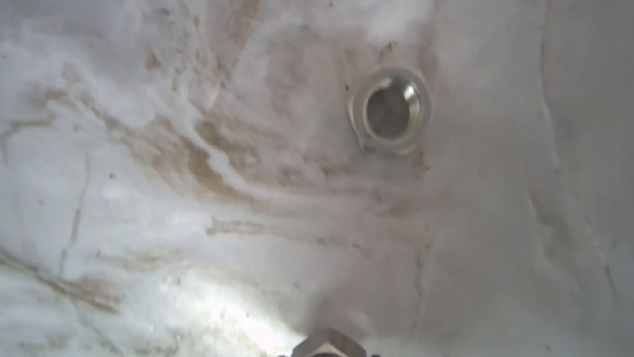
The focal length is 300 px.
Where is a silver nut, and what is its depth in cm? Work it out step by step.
Pixel: (390, 109)
Edge pixels: (350, 101), (430, 117)
Apparent span = sqrt((430 - 350)**2 + (117 - 101)**2) = 82 px
Real span ~ 2.6 cm
Depth = focal length * real span / apparent span = 300 * 2.6 / 82 = 9.5 cm
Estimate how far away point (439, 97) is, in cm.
9.5
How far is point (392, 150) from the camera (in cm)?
9.5
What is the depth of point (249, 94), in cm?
9.8
